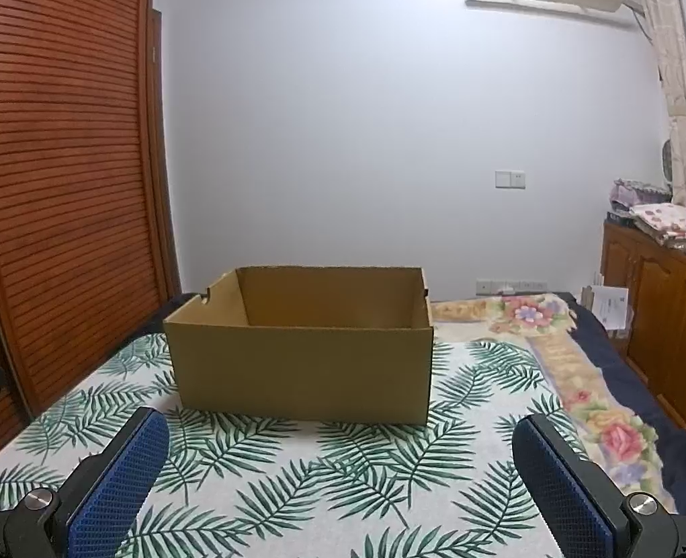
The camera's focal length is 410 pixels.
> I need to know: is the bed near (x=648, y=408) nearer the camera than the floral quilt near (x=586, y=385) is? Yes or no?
Yes
